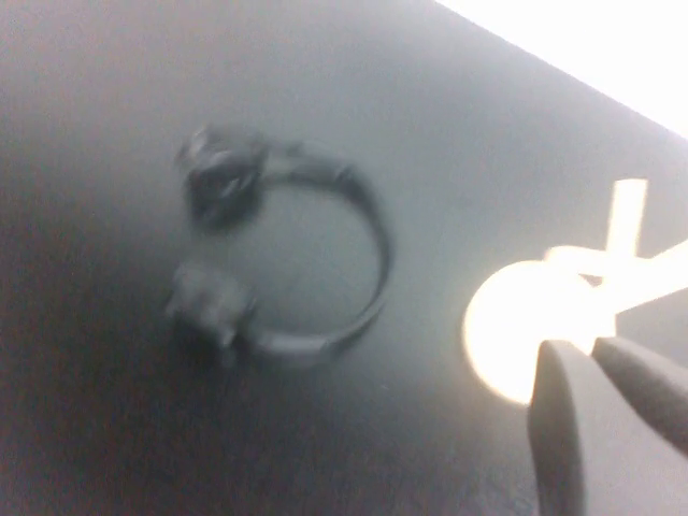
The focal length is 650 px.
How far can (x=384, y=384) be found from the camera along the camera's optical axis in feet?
1.761

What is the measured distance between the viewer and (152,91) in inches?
25.30

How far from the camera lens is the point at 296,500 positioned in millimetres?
486

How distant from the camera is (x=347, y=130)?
2.117ft

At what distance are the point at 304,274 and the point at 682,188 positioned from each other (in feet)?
1.277

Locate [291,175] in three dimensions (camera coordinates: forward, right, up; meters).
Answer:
(0.614, -0.041, 0.085)

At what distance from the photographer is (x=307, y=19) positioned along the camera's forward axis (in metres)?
0.705

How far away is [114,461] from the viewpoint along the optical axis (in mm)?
481

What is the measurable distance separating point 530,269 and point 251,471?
0.301m

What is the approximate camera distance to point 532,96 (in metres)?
0.686

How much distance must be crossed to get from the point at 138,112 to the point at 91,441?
314 millimetres

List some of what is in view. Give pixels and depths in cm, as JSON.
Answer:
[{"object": "stand", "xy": [536, 321], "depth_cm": 55.9}, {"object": "desk", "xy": [96, 129], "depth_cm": 61.5}]

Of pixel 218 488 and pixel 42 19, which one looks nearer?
pixel 218 488

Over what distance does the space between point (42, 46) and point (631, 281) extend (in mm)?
612

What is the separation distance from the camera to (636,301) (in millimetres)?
593

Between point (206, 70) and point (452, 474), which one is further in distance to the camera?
point (206, 70)

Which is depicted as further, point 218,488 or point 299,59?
point 299,59

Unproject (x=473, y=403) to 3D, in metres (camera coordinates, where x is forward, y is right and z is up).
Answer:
(0.535, 0.113, -0.114)
